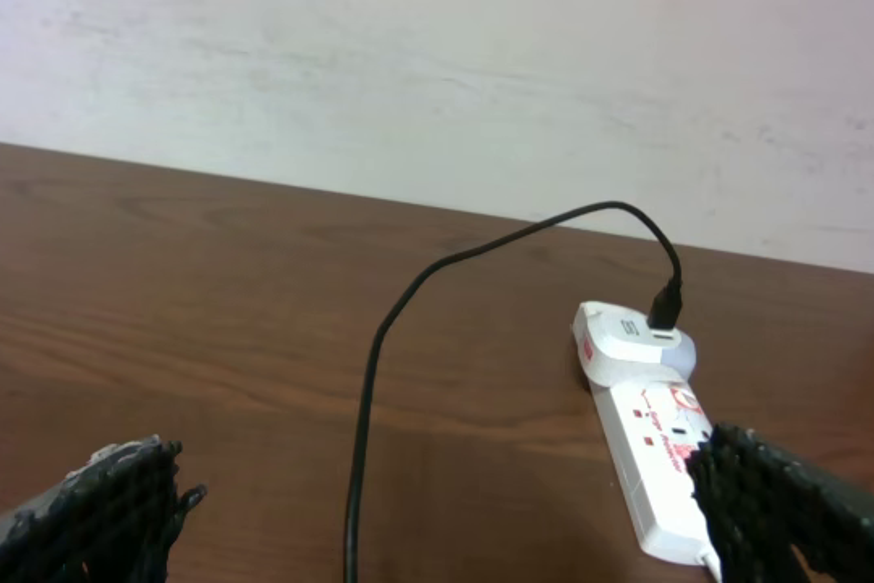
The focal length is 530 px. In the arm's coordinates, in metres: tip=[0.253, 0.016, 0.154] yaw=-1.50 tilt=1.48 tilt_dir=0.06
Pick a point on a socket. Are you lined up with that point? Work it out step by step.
Socket: pixel (648, 446)
Going straight down, the gripper lands: below the picture
Gap right in the picture ≈ 0.143 m
Gap up in the picture ≈ 0.149 m
Picture right, in the arm's axes = (cos(yaw), sin(yaw)) = (cos(-1.50), sin(-1.50)) = (0.071, -0.997)
Picture up, in the arm's axes = (-sin(yaw), cos(yaw)) = (0.997, 0.071)
Move = gap right × picture right + gap up × picture up = 0.143 × (0.071, -0.997) + 0.149 × (0.997, 0.071) = (0.159, -0.132) m
New position = tip + move = (0.253, 0.016) + (0.159, -0.132) = (0.412, -0.116) m
Length of the move = √(0.159² + (-0.132)²) = 0.207 m
Lined up (within 0.02 m)? 0.207 ≥ 0.02, so no
